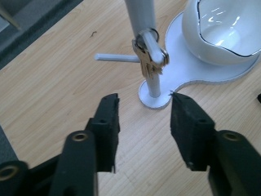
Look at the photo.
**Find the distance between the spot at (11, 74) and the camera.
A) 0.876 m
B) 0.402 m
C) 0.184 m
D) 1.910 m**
B)

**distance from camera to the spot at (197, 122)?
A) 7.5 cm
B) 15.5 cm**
A)

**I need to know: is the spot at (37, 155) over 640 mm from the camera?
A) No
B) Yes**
A)

